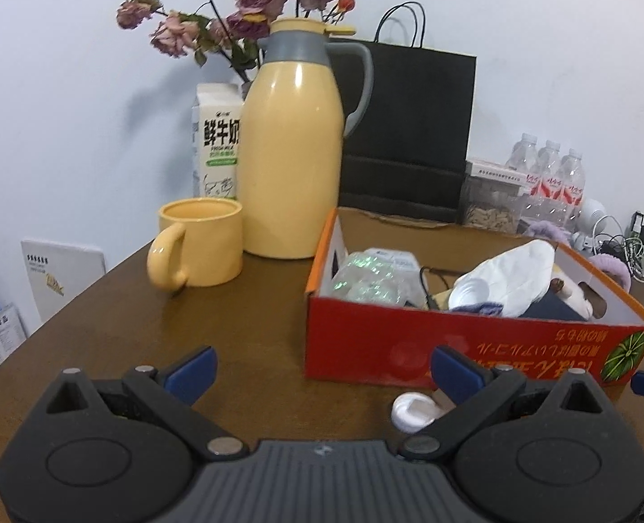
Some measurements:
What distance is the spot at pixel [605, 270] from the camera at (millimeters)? Approximately 390 millimeters
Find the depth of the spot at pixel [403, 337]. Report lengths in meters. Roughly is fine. Approximately 0.21 meters
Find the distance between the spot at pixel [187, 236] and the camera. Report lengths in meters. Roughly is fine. Approximately 0.31 meters
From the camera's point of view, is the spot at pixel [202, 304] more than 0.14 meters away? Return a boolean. True
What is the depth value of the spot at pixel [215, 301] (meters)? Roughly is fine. Approximately 0.32 meters
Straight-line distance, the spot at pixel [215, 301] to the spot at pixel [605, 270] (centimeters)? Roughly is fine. Approximately 56 centimeters
